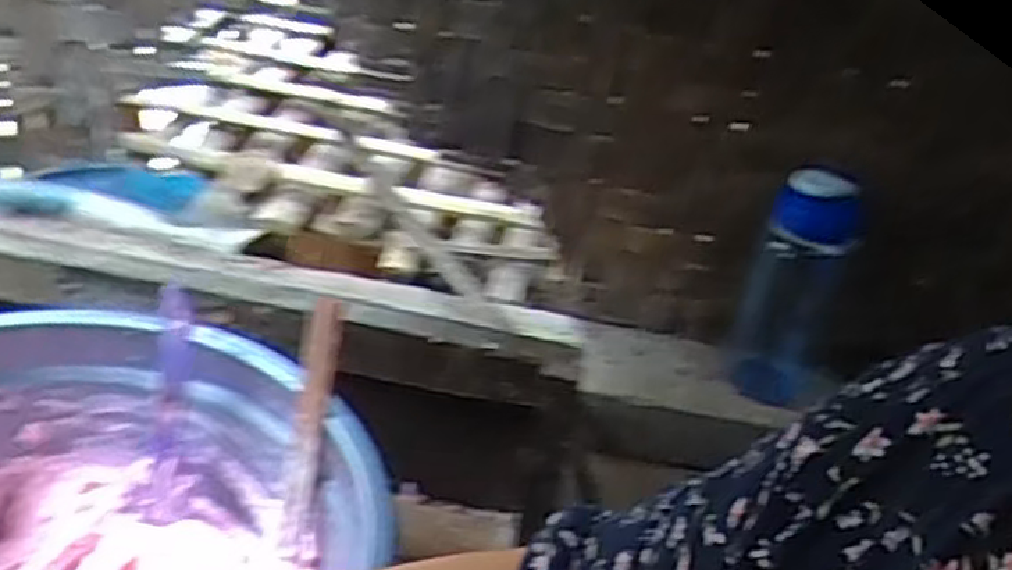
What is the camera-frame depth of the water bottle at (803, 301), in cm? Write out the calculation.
Edges: (823, 167), (765, 403)
True size across the line of sight: about 19.7 cm
Apparent size = sqrt((823 - 765)^2 + (403 - 167)^2) = 243 px
Focal length: about 990 px
Distance = focal length * true size / apparent size = 990 * 19.7 / 243 = 80.3 cm
